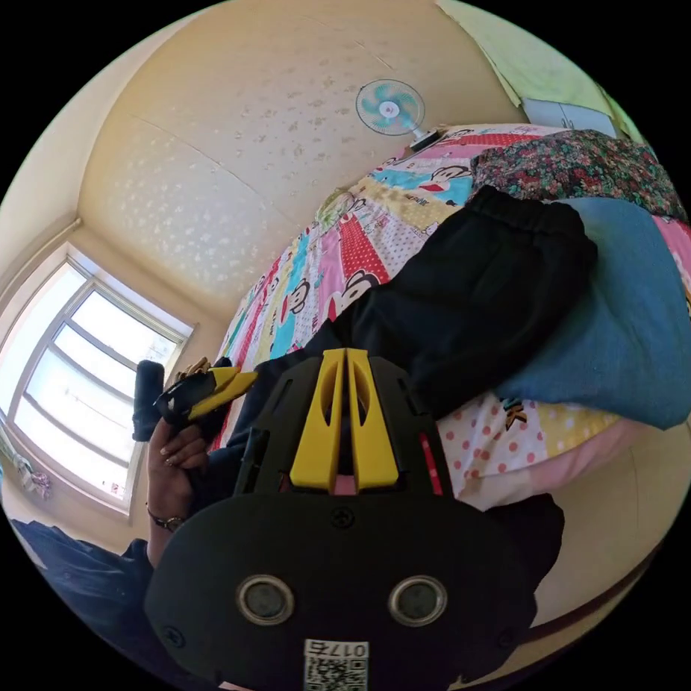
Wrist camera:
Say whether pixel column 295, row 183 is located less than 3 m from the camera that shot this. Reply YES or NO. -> YES
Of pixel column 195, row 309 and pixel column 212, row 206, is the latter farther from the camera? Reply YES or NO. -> NO
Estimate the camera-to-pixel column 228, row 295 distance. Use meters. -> approx. 1.75 m
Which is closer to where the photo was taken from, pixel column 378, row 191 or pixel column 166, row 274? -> pixel column 378, row 191
